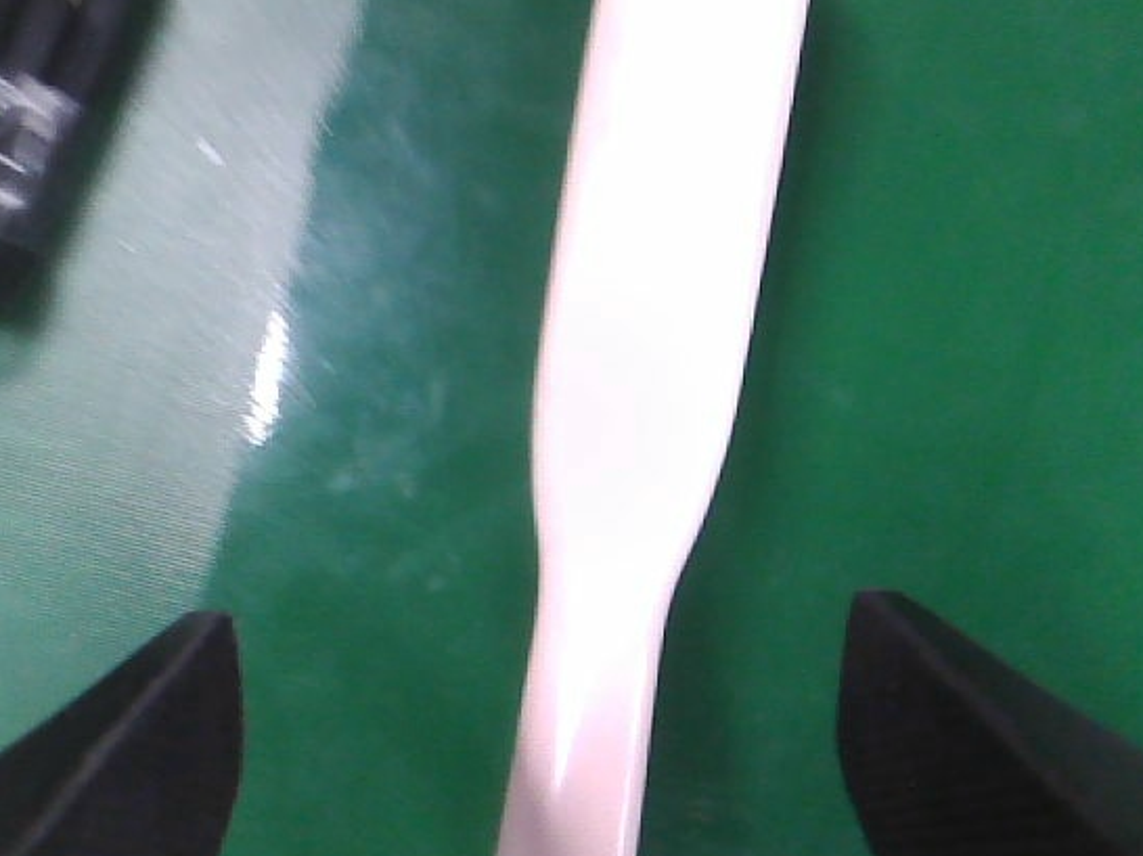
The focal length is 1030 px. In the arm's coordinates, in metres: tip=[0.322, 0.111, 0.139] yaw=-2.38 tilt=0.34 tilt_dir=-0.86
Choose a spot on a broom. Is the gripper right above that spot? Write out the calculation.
Broom: at (673, 266)
Spot straight below the gripper: (516, 526)
Error right in the image ≈ 0.027 m
Error up in the image ≈ 0.057 m
Image right, in the arm's axes = (cos(yaw), sin(yaw)) = (cos(-2.38), sin(-2.38)) = (-0.724, -0.690)
Image up, in the arm's axes = (-sin(yaw), cos(yaw)) = (0.690, -0.724)
Move = error right × image right + error up × image up = 0.027 × (-0.724, -0.690) + 0.057 × (0.690, -0.724) = (0.020, -0.060) m
Goal = tip + move = (0.322, 0.111) + (0.020, -0.060) = (0.342, 0.051) m
Distance to move = √(0.020² + (-0.060)²) = 0.063 m
Lined up (within 0.02 m)? 0.063 ≥ 0.02, so no
